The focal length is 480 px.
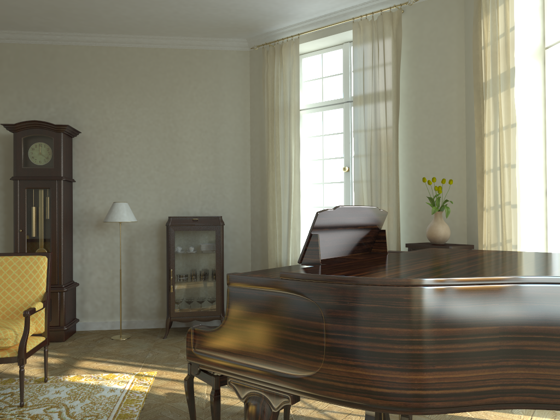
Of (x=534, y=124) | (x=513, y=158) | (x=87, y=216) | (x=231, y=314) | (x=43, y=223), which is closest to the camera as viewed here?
(x=231, y=314)

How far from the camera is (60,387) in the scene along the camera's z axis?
3930mm

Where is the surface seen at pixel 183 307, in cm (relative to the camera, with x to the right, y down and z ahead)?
(-110, 111, 553)

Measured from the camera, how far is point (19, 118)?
5858 millimetres

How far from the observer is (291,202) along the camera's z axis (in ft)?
17.9

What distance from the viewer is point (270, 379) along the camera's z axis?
6.04 ft

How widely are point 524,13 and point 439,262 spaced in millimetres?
2792

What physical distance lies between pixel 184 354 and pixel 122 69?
353cm

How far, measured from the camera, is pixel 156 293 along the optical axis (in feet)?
19.8

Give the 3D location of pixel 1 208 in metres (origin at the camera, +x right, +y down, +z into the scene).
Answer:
(-3.34, -0.02, 5.83)

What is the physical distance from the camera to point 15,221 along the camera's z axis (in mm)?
5374

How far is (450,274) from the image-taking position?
1696mm

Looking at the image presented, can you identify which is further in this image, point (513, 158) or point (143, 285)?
point (143, 285)

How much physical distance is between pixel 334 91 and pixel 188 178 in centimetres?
210

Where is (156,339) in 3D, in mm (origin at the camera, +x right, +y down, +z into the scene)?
(-1390, 1458, 5444)

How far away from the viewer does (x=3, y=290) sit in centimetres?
400

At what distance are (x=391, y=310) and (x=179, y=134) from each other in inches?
195

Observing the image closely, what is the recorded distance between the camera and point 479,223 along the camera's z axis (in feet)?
12.9

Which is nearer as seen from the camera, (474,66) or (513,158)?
(513,158)

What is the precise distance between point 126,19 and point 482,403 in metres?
5.32

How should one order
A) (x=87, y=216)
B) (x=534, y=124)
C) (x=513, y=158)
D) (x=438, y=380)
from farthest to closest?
(x=87, y=216), (x=534, y=124), (x=513, y=158), (x=438, y=380)

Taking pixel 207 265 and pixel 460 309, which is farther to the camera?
pixel 207 265

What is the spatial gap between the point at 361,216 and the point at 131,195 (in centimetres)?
416
